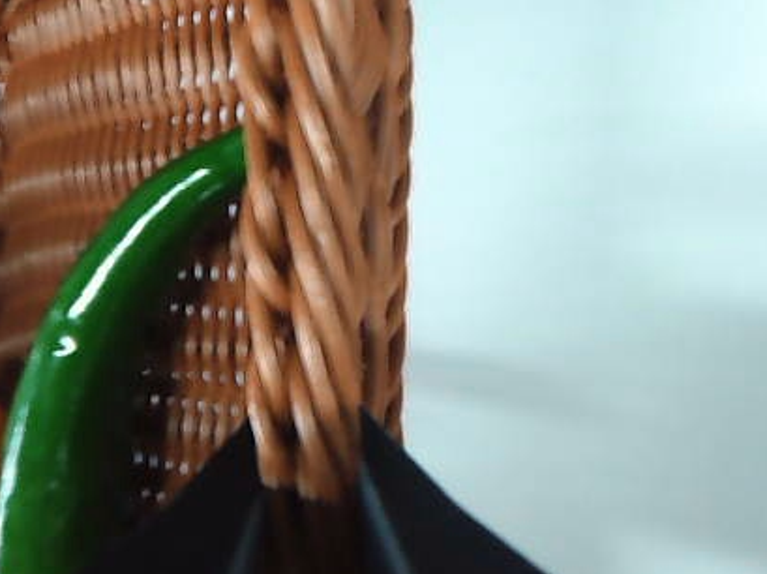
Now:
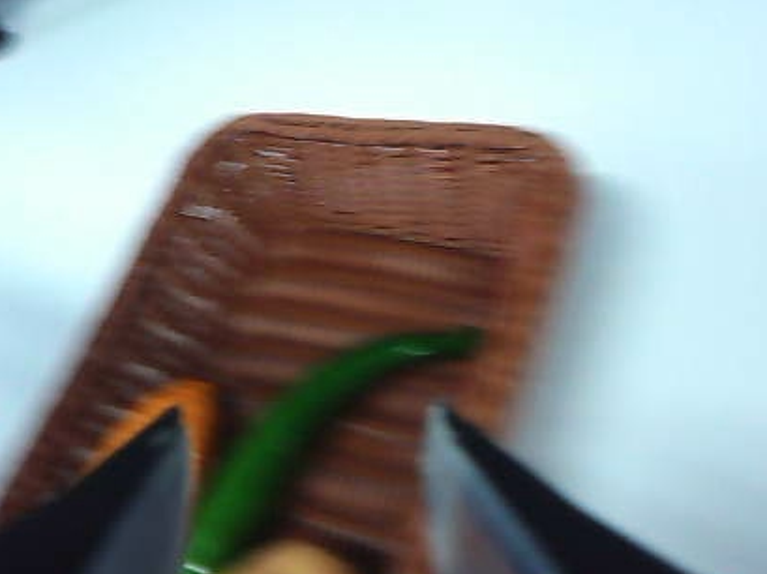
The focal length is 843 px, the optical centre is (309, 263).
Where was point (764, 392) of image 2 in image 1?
out of view
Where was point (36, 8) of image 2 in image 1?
out of view
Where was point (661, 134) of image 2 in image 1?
out of view
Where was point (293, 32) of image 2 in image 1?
out of view
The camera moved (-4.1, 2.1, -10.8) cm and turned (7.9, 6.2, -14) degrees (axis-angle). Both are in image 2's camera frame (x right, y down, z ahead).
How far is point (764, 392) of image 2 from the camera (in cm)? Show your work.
Match in image 1: out of view, so can't triangulate
Estimated depth ~ 32.4 cm
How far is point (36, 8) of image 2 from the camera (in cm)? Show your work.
Match in image 1: out of view, so can't triangulate
Estimated depth ~ 68.2 cm
